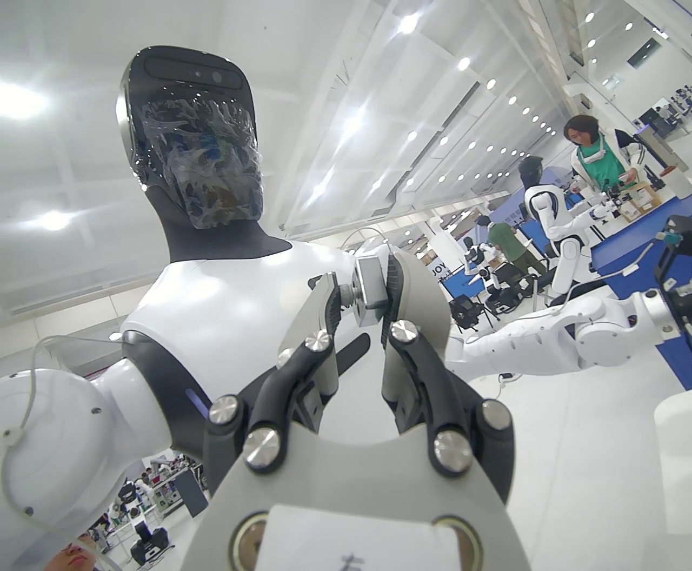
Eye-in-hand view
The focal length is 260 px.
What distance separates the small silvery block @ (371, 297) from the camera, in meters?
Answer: ~0.118 m.
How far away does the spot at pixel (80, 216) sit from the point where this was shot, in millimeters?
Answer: ~3167 mm.
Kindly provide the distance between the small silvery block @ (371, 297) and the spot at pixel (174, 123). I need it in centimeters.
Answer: ~31.7 cm.
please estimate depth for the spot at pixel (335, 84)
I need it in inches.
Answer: ~153.4 in.
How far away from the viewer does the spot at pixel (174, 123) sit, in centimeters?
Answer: ~27.3 cm.
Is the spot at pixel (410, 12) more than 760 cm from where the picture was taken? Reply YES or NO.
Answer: NO.
